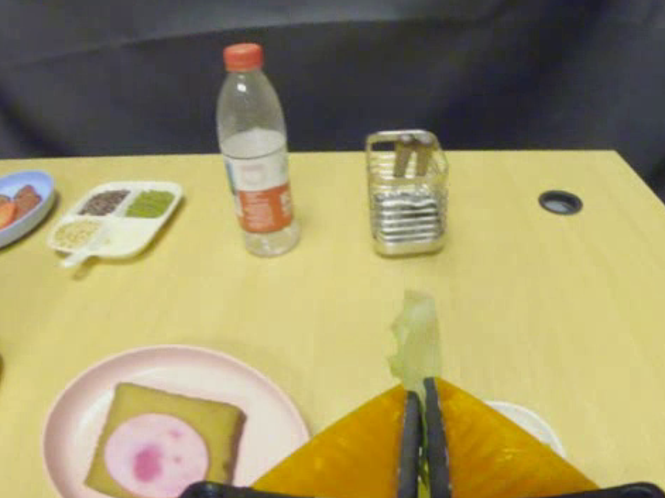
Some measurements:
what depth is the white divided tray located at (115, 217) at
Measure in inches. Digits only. 20.9
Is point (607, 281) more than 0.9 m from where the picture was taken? no
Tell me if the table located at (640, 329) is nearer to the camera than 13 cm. no
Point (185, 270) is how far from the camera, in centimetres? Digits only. 46.7
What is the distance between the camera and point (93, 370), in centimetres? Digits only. 31.0
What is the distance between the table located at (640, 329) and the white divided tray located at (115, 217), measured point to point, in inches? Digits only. 23.2
